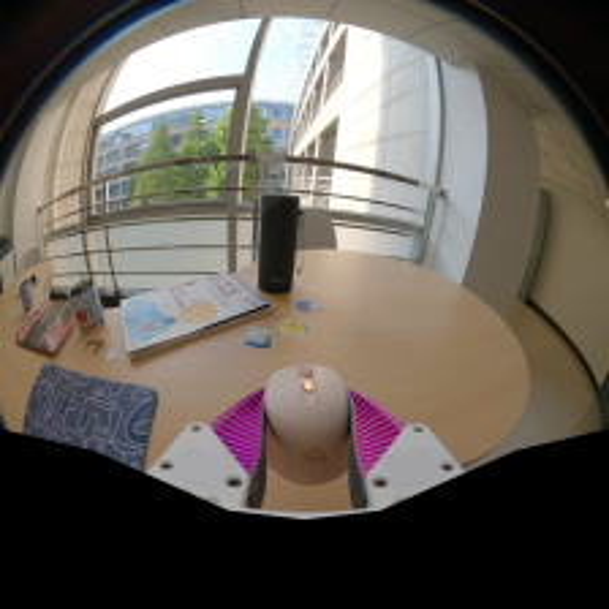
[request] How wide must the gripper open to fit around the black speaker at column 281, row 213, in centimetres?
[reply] 6.8 cm.
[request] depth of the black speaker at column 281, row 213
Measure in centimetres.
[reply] 44.8 cm.
